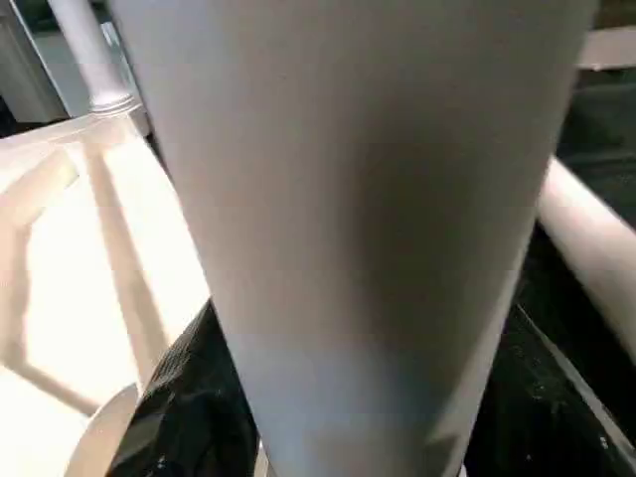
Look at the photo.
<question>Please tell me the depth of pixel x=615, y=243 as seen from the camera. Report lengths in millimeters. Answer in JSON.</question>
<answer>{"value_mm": 242}</answer>
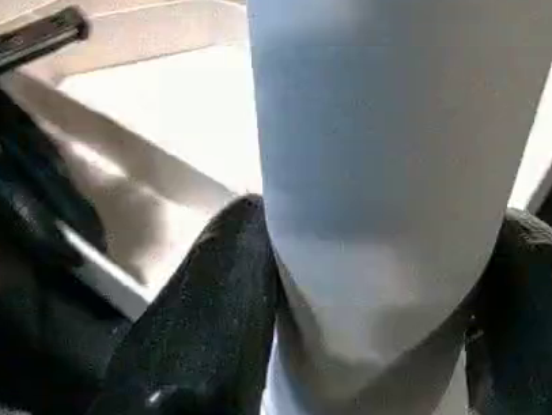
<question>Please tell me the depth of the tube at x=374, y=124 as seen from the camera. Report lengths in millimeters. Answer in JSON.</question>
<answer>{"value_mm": 63}</answer>
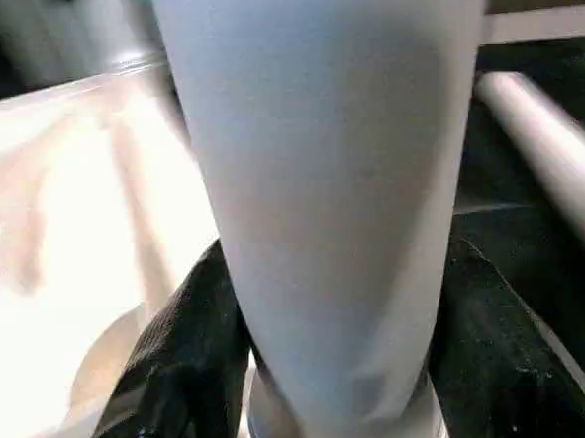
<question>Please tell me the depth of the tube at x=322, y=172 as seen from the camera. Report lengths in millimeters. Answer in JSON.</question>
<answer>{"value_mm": 50}</answer>
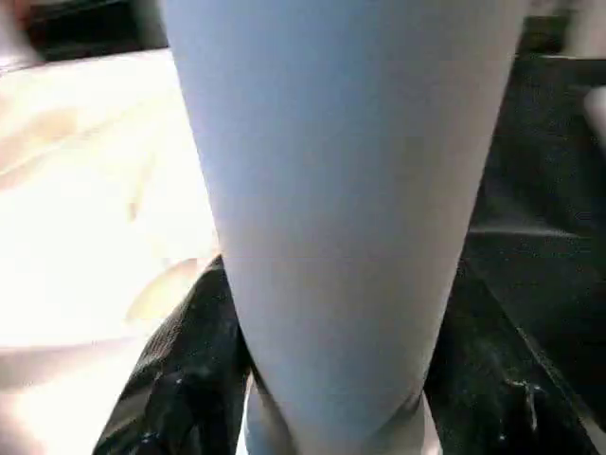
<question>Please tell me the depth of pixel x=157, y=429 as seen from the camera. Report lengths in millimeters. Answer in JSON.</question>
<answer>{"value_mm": 55}</answer>
